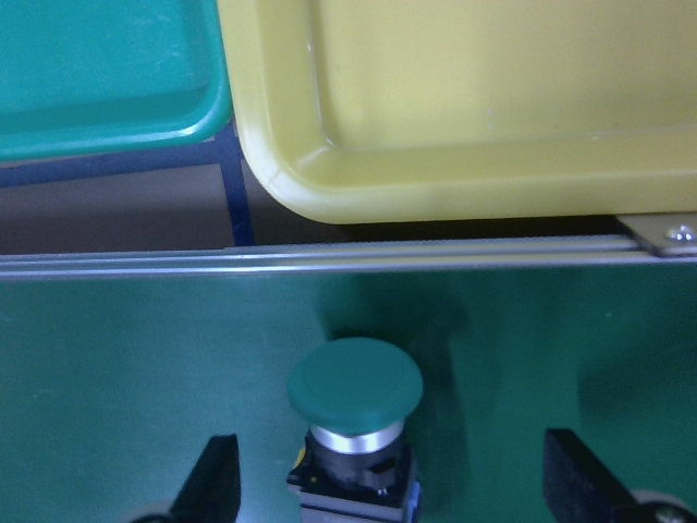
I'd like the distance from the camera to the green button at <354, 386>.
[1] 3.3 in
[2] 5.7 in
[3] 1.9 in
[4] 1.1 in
[2]
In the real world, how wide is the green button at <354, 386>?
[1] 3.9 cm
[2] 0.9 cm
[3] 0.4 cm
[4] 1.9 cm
[1]
